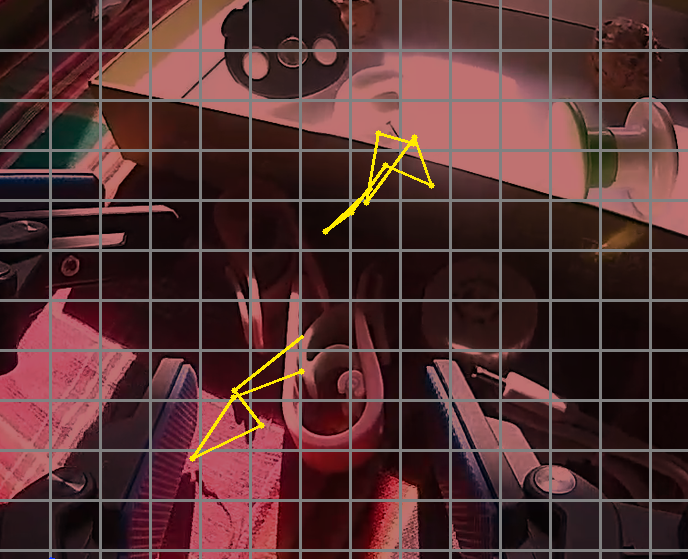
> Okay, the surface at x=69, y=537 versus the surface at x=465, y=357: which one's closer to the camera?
The surface at x=69, y=537.
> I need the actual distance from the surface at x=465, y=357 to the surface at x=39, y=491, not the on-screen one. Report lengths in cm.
8.6 cm.
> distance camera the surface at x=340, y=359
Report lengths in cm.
12.4 cm.
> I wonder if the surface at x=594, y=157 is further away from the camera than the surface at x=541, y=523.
Yes.
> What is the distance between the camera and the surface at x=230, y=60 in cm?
18.4 cm.
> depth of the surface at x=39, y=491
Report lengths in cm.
7.1 cm.
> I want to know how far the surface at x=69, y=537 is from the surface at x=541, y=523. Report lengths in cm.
6.9 cm.
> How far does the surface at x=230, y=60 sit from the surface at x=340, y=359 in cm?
11.9 cm.
